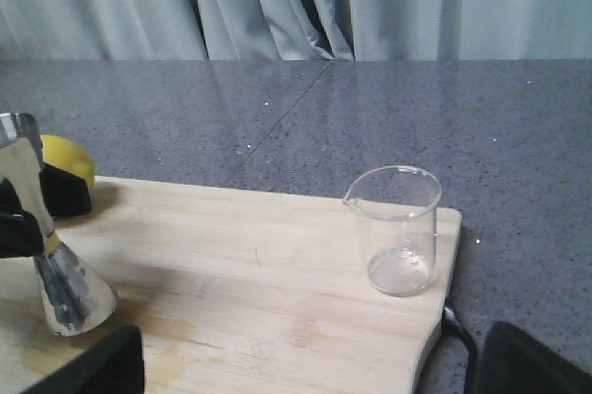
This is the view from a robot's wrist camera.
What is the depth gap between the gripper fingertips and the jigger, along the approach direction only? about 14.3 cm
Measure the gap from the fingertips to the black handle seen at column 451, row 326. about 16.7 cm
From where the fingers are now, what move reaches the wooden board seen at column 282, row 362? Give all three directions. left 1.9 cm, down 8.4 cm, forward 11.3 cm
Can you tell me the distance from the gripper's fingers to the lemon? about 32.9 cm
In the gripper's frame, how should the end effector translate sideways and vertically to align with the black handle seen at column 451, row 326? right 7.3 cm, down 7.4 cm
